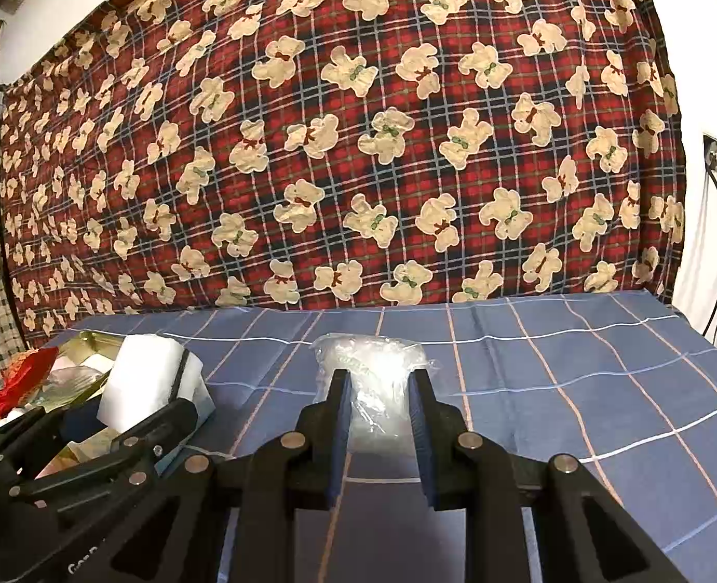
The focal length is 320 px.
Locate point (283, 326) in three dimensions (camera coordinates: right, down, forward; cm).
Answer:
(-10.3, 4.7, 42.5)

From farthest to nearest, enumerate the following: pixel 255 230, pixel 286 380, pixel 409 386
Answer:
1. pixel 255 230
2. pixel 286 380
3. pixel 409 386

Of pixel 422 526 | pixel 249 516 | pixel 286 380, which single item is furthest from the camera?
pixel 286 380

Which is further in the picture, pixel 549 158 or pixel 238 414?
pixel 549 158

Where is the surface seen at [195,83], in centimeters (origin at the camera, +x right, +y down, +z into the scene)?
(-24.2, -30.1, 34.8)

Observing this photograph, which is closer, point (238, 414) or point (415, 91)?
point (238, 414)

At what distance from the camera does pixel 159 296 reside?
505mm

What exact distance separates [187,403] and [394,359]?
0.10 m

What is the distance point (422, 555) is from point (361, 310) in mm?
342

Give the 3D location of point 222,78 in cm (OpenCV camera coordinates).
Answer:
(-19.4, -29.7, 34.4)

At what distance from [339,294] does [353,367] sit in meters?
0.34

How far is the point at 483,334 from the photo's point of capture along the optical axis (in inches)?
13.48

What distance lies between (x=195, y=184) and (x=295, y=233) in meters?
0.17

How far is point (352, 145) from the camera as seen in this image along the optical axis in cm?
37.8

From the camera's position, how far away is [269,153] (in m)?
0.39

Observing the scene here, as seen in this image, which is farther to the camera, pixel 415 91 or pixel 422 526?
pixel 415 91

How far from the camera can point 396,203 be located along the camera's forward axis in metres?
0.41

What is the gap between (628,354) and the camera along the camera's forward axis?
0.25 meters

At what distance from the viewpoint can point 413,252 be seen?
0.43 metres

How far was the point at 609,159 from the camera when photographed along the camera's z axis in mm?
327

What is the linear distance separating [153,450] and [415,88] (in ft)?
1.42

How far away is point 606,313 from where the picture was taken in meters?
0.33

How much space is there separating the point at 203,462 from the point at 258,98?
42.7cm
